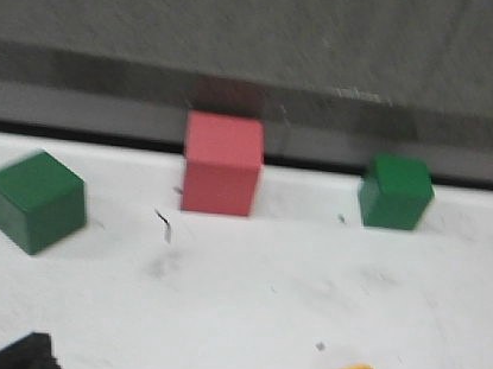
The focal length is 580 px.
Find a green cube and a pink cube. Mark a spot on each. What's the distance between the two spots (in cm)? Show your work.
Green cube: at (36, 196), depth ≈ 39.6 cm
Pink cube: at (223, 144), depth ≈ 45.7 cm
Difference across the image ≈ 12.8 cm
Depth difference = 45.7 − 39.6 = 6.1 cm
Distance = √(difference across the image² + depth difference²) = √(12.8² + 6.1²) = 14.2 cm
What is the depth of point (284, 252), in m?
0.479
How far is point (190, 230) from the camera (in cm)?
47.1
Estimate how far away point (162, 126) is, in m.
0.504
